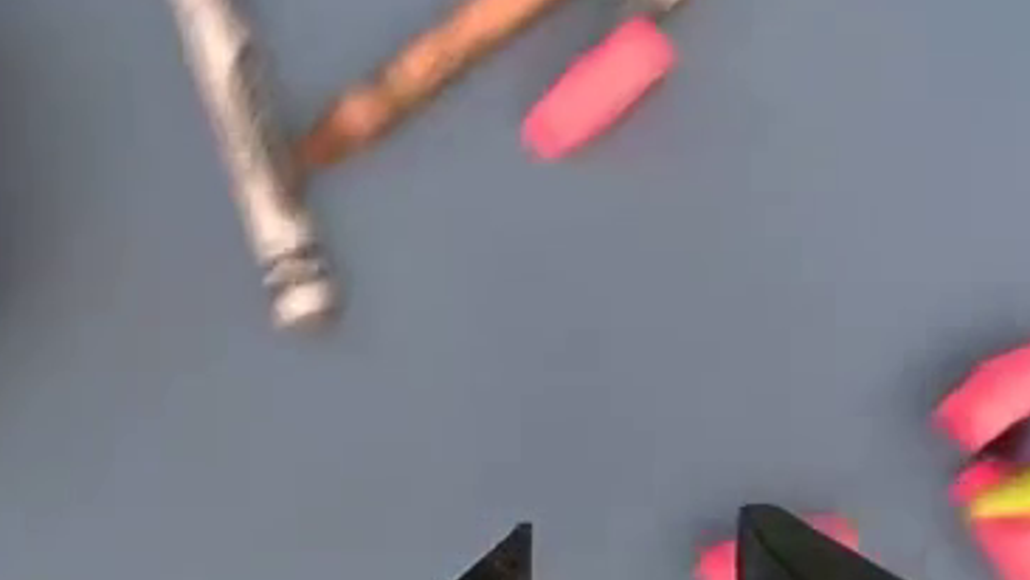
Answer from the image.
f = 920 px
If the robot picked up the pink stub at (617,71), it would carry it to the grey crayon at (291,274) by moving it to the left in the frame.
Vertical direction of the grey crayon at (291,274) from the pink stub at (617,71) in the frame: down
